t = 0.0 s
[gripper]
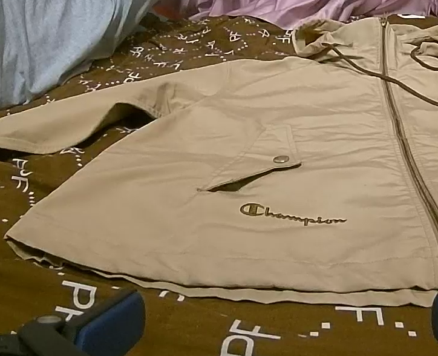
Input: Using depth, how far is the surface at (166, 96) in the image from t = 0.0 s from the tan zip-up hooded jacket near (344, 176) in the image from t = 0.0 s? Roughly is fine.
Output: roughly 28 centimeters
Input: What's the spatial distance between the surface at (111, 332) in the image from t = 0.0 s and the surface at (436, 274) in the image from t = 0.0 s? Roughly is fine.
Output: roughly 19 centimeters
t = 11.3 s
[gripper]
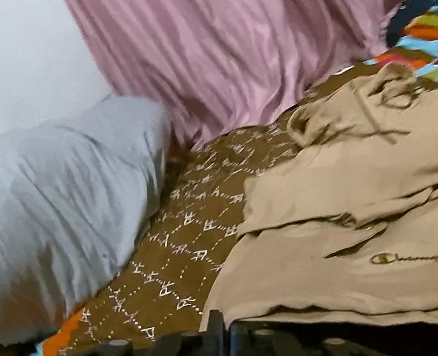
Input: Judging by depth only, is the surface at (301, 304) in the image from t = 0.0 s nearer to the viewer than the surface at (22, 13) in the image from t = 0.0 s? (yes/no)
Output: yes
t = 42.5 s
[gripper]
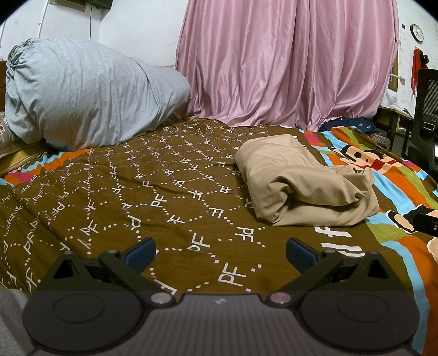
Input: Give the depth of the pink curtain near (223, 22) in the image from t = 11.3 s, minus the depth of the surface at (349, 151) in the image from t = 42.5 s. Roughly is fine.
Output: 20 centimeters
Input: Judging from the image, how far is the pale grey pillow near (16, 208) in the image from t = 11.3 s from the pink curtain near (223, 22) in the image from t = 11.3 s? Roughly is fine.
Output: roughly 86 centimeters
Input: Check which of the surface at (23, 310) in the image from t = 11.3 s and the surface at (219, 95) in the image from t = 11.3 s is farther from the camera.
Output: the surface at (219, 95) in the image from t = 11.3 s
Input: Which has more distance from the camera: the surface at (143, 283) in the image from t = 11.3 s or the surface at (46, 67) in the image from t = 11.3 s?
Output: the surface at (46, 67) in the image from t = 11.3 s
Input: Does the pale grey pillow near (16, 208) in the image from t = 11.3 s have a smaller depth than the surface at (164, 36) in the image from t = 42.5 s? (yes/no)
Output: yes
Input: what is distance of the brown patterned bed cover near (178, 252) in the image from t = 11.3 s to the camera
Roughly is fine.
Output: roughly 55 centimeters
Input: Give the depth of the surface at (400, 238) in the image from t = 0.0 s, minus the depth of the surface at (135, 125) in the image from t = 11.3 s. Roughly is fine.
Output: -64 centimeters
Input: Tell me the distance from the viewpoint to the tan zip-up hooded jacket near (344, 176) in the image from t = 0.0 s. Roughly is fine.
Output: roughly 35 centimeters
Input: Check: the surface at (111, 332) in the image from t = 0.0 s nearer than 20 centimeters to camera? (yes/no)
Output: yes
